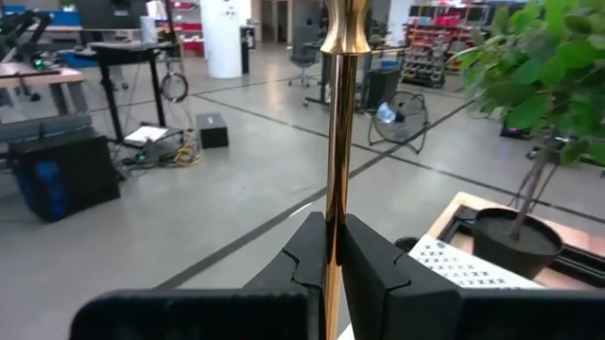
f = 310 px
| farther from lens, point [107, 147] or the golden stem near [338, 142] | point [107, 147] |
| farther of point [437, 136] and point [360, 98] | point [360, 98] |
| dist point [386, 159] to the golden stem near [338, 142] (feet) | 10.1 |
